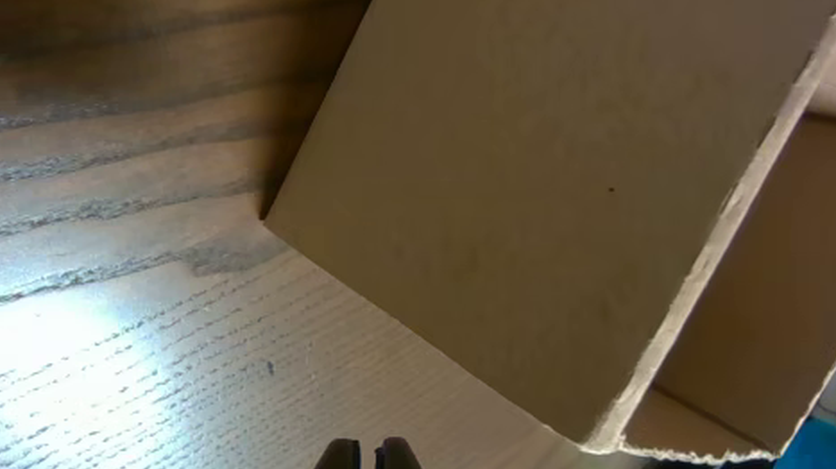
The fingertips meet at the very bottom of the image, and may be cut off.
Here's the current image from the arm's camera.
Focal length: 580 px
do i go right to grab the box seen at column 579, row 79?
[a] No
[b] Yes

[b]

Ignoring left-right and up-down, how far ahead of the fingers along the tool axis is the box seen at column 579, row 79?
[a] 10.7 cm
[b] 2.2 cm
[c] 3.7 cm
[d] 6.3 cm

[c]

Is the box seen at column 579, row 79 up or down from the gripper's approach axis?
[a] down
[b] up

[b]

